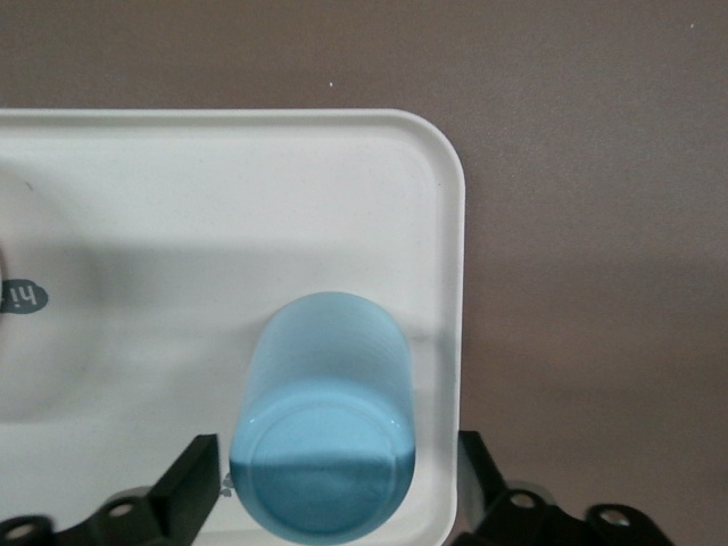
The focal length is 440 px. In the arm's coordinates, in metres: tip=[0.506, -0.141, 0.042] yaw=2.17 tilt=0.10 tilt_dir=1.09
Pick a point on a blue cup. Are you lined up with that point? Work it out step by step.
Blue cup: at (324, 444)
Where the gripper would land: (339, 444)
Error right in the picture ≈ -0.003 m
Error up in the picture ≈ 0.022 m
Picture right, in the arm's axes = (cos(yaw), sin(yaw)) = (cos(2.17), sin(2.17)) = (-0.564, 0.826)
Picture up, in the arm's axes = (-sin(yaw), cos(yaw)) = (-0.826, -0.564)
Move = error right × picture right + error up × picture up = -0.003 × (-0.564, 0.826) + 0.022 × (-0.826, -0.564) = (-0.016, -0.015) m
New position = tip + move = (0.506, -0.141) + (-0.016, -0.015) = (0.490, -0.156) m
Distance to move = √((-0.016)² + (-0.015)²) = 0.022 m
Lined up (within 0.02 m)? 0.022 ≥ 0.02, so no
